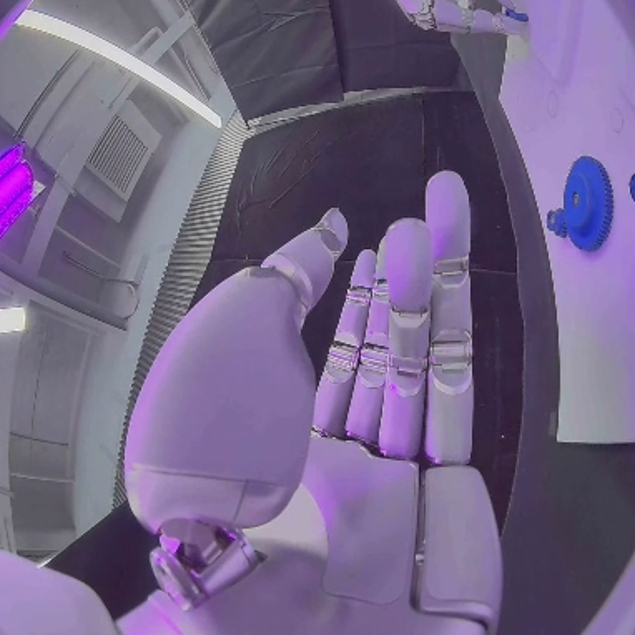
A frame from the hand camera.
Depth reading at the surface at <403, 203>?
Its depth is about 76.5 cm.
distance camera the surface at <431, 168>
Its depth is about 75.3 cm.
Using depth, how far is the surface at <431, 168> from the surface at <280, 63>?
roughly 89.6 cm
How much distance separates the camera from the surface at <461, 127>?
It's roughly 75.2 cm from the lens.
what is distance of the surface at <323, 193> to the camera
Looks like 90.8 cm.
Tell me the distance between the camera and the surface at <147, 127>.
It's about 128.7 cm away.
